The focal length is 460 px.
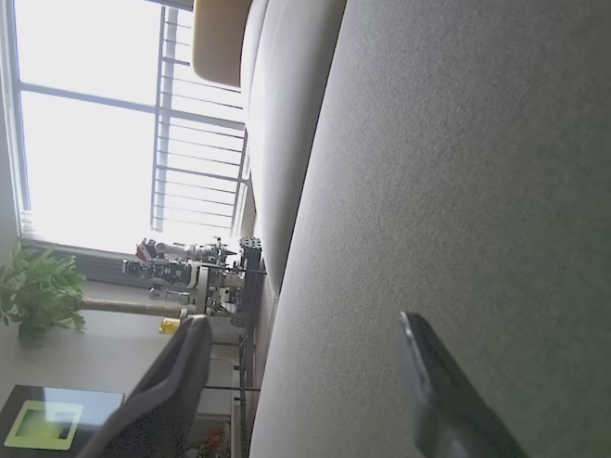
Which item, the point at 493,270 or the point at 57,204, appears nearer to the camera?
the point at 493,270

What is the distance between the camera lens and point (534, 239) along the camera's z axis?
13.0 centimetres

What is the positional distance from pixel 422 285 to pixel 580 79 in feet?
0.316

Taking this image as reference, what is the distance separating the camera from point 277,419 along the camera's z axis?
1.515 feet

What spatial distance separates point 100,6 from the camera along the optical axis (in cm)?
311.8

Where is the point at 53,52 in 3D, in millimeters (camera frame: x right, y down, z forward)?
(-1754, -1231, 3194)

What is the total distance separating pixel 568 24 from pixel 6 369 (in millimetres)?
3711

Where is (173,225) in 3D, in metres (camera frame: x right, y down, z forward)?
(-1.118, -0.025, 3.913)

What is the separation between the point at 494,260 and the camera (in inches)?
5.73

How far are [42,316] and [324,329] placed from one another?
11.646 ft

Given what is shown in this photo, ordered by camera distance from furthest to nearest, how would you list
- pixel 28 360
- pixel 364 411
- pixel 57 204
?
pixel 57 204
pixel 28 360
pixel 364 411

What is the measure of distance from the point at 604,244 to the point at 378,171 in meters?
0.156

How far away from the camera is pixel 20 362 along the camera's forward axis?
307.7 cm

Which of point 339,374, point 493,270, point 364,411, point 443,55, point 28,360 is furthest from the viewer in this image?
point 28,360

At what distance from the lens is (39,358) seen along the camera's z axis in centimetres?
315.0

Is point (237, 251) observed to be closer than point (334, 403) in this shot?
No

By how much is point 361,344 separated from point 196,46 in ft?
8.359

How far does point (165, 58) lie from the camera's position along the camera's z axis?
333.3cm

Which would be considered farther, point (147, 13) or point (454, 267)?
point (147, 13)

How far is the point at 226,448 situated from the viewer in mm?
2558

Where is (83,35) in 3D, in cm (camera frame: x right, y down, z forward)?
(-152.8, -133.5, 318.1)

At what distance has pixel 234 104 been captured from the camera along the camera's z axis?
3.576 meters

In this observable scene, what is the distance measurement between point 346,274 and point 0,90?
11.898 ft
